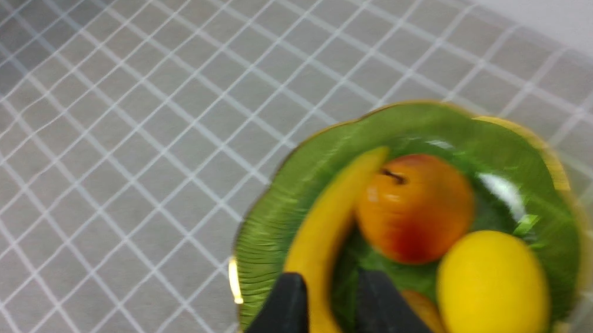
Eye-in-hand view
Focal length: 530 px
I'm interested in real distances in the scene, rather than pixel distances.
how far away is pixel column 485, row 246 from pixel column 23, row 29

They're about 0.536 m apart.

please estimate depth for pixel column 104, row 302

That's 0.419 m.

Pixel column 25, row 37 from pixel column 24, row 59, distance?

Around 0.032 m.

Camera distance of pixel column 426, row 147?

Close to 0.390 m.

